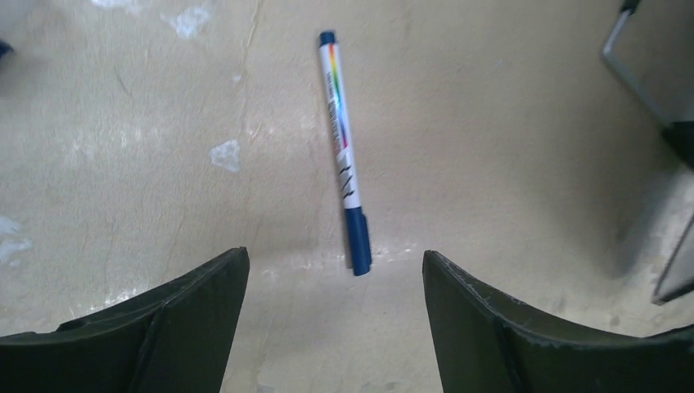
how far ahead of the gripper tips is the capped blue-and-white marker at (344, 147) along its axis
About 3.2 in, forward only.

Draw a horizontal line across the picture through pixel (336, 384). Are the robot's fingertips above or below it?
In the picture, the robot's fingertips are above pixel (336, 384).

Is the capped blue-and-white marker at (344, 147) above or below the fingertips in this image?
The capped blue-and-white marker at (344, 147) appears above the fingertips in the image.

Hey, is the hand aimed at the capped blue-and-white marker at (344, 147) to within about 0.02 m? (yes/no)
yes

